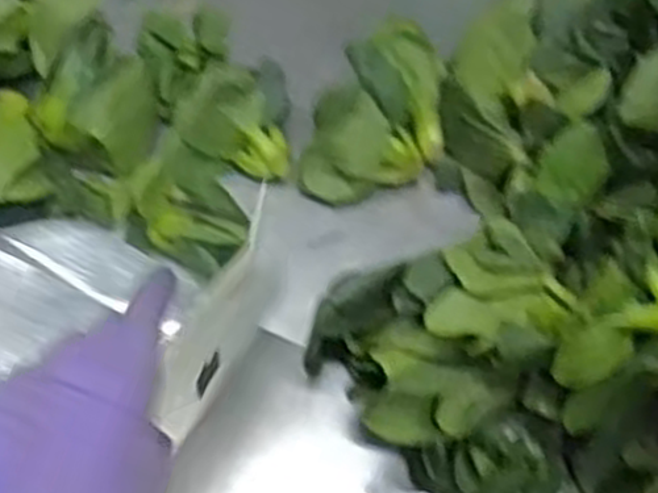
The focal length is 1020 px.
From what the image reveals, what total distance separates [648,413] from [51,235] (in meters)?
0.387

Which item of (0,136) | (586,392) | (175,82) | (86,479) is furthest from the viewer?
(175,82)

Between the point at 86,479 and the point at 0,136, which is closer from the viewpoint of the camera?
the point at 86,479

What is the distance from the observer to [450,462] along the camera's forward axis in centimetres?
58.8

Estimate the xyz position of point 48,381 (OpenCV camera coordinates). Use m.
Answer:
(-0.118, 0.057, 0.419)

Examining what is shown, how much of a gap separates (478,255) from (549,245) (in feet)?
0.169

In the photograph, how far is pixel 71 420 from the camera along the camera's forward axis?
0.406 meters

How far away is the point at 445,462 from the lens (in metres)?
0.588

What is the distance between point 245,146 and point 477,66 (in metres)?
0.165

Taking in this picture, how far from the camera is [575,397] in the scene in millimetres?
543

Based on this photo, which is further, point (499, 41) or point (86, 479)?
point (499, 41)

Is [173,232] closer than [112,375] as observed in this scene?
No

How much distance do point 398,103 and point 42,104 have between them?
0.248m

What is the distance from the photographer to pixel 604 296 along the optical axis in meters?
0.516

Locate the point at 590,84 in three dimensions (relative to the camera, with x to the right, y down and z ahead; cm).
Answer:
(15.4, -9.5, 61.9)

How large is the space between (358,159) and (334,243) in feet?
0.194

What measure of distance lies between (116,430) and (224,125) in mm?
333

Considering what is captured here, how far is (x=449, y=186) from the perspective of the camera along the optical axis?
719 mm

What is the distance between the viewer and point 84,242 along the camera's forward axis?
2.213 feet

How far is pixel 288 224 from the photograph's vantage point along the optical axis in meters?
0.705

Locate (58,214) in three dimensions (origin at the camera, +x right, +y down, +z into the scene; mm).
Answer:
(-183, -22, 686)

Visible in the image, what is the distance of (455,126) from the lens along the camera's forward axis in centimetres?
69.0

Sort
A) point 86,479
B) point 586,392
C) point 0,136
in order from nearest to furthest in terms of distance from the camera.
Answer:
point 86,479 < point 586,392 < point 0,136
